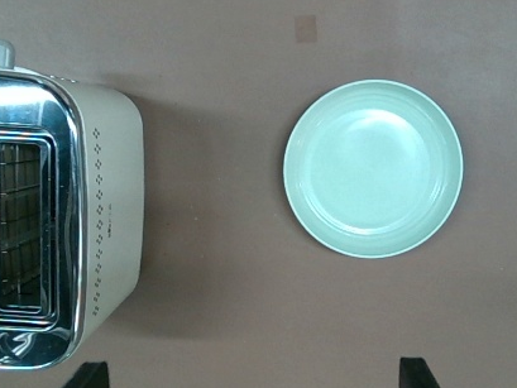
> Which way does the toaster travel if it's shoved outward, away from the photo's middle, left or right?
Left.
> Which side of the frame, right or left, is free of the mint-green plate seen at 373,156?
Left.
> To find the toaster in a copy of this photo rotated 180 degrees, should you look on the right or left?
Right.
